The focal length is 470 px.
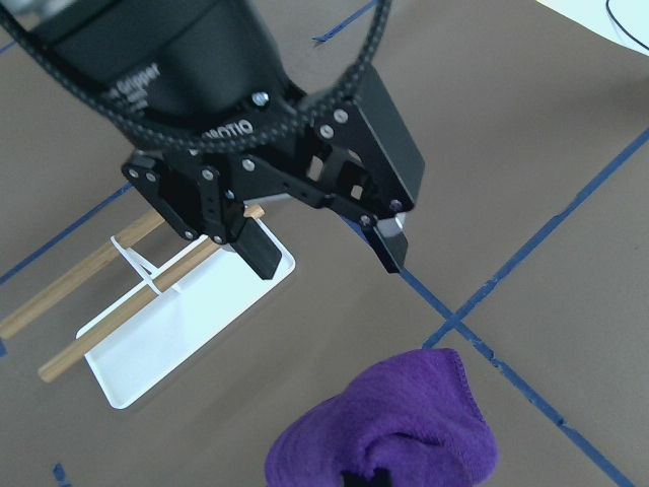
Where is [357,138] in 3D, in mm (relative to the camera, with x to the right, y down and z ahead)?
(13, -41, 185)

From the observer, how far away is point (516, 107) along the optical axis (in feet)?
1.85

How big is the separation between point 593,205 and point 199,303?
0.44 meters

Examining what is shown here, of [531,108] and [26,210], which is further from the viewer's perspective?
[26,210]

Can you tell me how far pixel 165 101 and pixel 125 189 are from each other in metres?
0.48

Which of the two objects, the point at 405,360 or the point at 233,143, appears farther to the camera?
the point at 405,360

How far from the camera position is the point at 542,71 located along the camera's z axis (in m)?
0.58

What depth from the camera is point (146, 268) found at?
46.9 centimetres

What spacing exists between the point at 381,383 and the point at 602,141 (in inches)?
17.60

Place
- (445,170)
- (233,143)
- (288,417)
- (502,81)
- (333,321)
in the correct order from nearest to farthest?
1. (233,143)
2. (288,417)
3. (333,321)
4. (445,170)
5. (502,81)

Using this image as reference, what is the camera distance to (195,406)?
475 mm

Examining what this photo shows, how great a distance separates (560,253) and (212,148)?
0.42 m

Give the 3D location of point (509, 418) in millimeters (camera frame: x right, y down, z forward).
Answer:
(167, 160, 425)

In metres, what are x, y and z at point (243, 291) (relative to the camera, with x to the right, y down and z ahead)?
(-0.091, 0.055, 0.520)

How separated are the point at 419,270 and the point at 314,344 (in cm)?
13.5

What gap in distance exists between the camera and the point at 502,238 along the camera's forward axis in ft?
1.64

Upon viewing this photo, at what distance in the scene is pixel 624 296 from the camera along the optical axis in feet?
1.49

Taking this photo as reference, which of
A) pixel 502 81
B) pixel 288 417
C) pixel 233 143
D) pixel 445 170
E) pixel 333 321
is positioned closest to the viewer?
pixel 233 143

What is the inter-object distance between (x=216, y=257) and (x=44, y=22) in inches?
16.15

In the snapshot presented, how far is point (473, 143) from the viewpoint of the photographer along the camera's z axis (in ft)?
1.82

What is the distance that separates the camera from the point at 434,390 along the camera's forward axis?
0.802ft

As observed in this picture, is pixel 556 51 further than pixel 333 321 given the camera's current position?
Yes

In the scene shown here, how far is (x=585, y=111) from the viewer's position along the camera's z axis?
54.8cm
